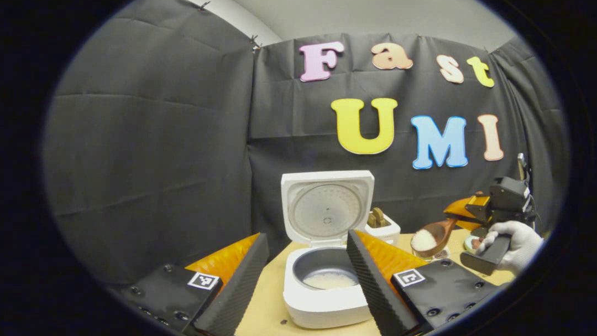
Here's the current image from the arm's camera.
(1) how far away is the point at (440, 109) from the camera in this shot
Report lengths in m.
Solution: 0.697
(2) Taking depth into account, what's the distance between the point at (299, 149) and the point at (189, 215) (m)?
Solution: 0.697
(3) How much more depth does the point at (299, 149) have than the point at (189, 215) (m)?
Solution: 0.303
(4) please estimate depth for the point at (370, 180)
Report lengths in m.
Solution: 0.455
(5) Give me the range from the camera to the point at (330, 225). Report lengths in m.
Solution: 0.520
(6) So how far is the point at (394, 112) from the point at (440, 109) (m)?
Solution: 0.301
